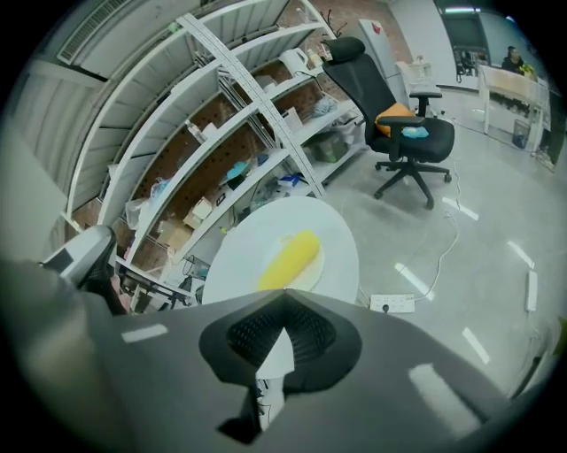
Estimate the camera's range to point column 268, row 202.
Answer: The camera is 135.9 cm from point column 268, row 202.
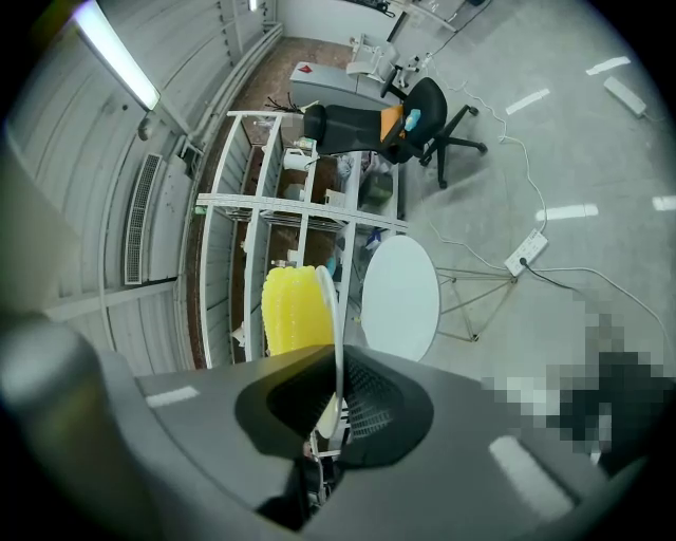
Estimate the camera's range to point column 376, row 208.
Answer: The camera is 172.9 cm from point column 376, row 208.
